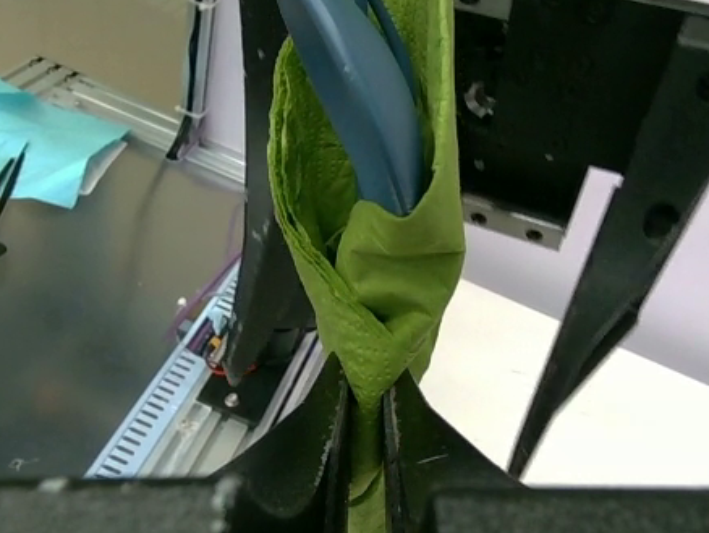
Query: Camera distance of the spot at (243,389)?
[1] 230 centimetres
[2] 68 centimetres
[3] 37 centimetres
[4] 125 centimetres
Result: [2]
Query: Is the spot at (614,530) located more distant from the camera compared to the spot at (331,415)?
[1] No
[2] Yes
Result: [1]
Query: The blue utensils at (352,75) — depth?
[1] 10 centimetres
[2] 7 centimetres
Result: [1]
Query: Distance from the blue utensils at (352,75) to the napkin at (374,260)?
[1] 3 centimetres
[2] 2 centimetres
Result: [1]
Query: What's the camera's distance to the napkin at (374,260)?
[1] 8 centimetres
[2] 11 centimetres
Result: [2]
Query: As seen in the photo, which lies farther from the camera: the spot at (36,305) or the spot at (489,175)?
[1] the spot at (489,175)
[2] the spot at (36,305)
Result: [2]
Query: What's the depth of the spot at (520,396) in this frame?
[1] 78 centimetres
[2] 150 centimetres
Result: [1]
